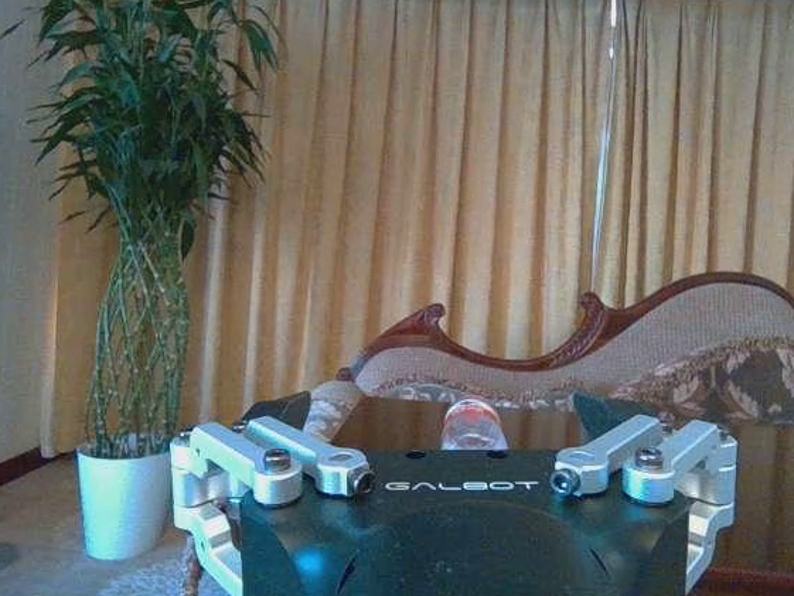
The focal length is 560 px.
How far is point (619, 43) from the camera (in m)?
2.542
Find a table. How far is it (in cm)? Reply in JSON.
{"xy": [753, 493], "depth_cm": 56.3}
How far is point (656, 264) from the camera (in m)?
2.550
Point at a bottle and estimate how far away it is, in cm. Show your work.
Position in the image: (473, 425)
Edges: (443, 424), (501, 424)
Apparent size = 501 - 443 = 58 px
True size ≈ 5.8 cm
Depth = focal length · true size / apparent size = 560 · 5.8 / 58 = 56.0 cm
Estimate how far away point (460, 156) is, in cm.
255.4
